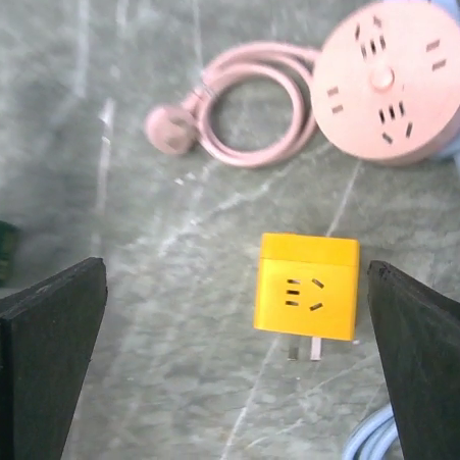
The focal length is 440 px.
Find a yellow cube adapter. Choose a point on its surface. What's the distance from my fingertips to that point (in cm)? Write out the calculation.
Where the fingertips would meet: pixel (234, 268), depth ≈ 14.9 cm
Yellow cube adapter: pixel (308, 263), depth ≈ 26.2 cm
Ahead = object depth − fingertip depth = 26.2 − 14.9 = 11.3 cm
Right of the fingertips ≈ 3.9 cm
Down from the fingertips ≈ 1.1 cm
Total distance = √(ahead² + right² + down²) = √(11.3² + 3.9² + 1.1²) = 12.0 cm
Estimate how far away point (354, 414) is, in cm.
30.0
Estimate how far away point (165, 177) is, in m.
0.36
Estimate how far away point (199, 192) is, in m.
0.35
